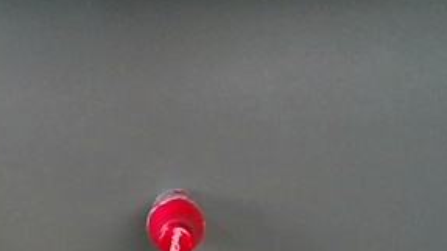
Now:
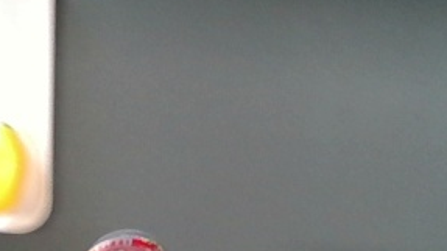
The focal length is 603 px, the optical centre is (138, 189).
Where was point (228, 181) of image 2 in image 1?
[96, 179]
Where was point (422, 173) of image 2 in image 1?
[263, 146]
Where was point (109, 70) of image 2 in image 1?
out of view
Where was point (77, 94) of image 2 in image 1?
out of view
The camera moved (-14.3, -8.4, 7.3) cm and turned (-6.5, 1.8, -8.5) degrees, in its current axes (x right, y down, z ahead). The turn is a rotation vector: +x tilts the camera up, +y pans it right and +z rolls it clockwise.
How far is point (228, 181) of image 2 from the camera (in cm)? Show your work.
Same point in image 1: (96, 179)
Lens distortion: small
Corrected for the turn = (96, 179) rotated by (6.5, -1.8, 8.5) degrees = (84, 103)
Shift in x = 84 - 228 = -144 px
Pixels from centre = 84 - 138 = -54 px
Depth = (focal length * move right - pixels from centre * move ahead) / shift = (603 * (-14.3) - (-54) * 7.3) / (-144) = (-8622.9 - (-394.2)) / (-144) = -8228.7 / (-144) = 57.1 cm
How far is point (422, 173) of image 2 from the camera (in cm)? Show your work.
Same point in image 1: (263, 146)
Lens distortion: small
Corrected for the turn = (263, 146) rotated by (6.5, -1.8, 8.5) degrees = (255, 95)
Shift in x = 255 - 422 = -167 px
Pixels from centre = 255 - 138 = 117 px
Depth = (focal length * move right - pixels from centre * move ahead) / shift = (603 * (-14.3) - 117 * 7.3) / (-167) = (-8622.9 - 854.1) / (-167) = -9477 / (-167) = 56.7 cm
